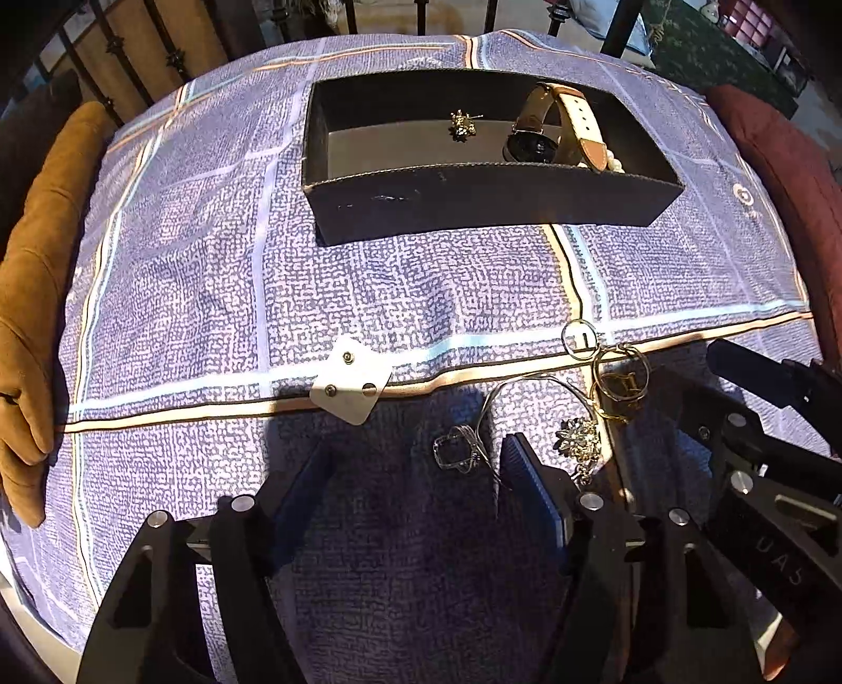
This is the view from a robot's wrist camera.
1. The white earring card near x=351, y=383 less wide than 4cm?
Yes
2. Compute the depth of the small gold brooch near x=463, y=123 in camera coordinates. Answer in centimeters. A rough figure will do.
16cm
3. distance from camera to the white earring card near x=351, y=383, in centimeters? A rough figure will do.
12cm
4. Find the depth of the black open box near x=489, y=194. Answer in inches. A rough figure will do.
5in
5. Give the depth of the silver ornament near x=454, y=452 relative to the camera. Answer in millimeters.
119mm
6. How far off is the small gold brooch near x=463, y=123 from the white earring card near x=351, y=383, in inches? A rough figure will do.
7in
